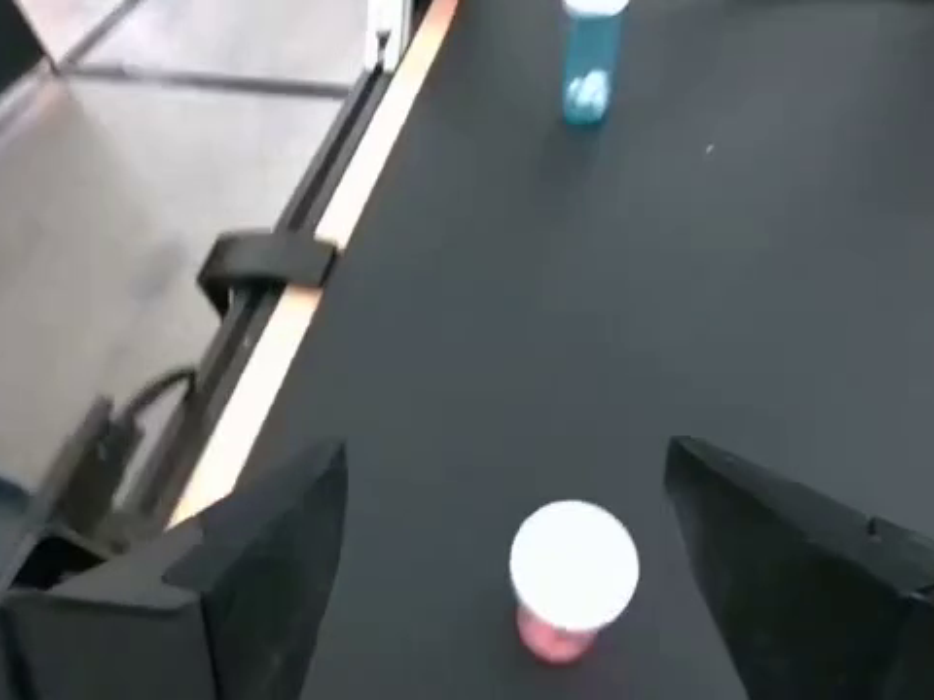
Need to align with the pink bottle seen at (x=573, y=576): what's my horizontal and vertical correction (centimetres)? 1.7 centimetres to the right; 3.6 centimetres down.
Need to align with the blue bottle seen at (x=592, y=61): what's my horizontal and vertical correction (centimetres)? 5.7 centimetres to the right; 8.0 centimetres up.
